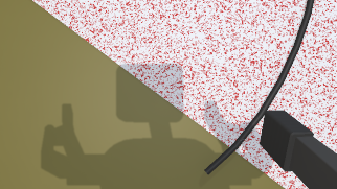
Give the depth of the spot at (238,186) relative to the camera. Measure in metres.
It's about 0.314 metres away.

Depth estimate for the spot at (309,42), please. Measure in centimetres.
About 32.3 centimetres from the camera.

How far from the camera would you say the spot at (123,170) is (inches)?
Maybe 12.1 inches.

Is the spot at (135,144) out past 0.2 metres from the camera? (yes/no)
yes

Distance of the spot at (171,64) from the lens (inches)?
About 12.3 inches from the camera.

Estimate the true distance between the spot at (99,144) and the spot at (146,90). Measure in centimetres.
6.9 centimetres

